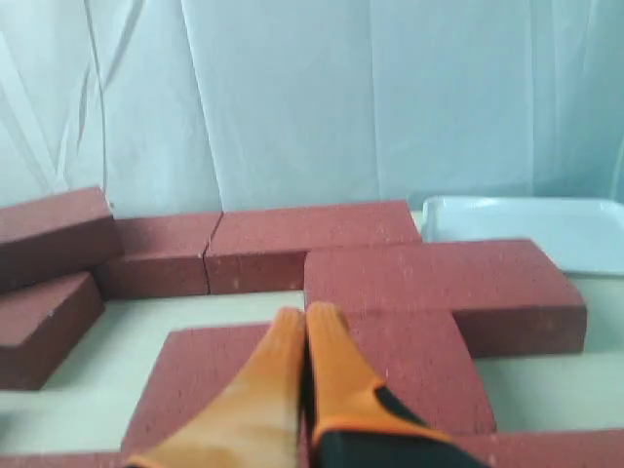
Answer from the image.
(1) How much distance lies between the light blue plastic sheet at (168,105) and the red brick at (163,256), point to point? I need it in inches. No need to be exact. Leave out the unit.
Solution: 11
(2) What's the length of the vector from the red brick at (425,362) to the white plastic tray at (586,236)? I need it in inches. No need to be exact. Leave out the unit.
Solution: 14
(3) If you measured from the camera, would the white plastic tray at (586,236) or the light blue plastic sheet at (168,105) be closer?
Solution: white plastic tray
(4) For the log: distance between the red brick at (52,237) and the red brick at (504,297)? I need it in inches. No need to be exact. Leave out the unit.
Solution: 17
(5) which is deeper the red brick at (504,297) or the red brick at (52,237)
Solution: red brick at (52,237)
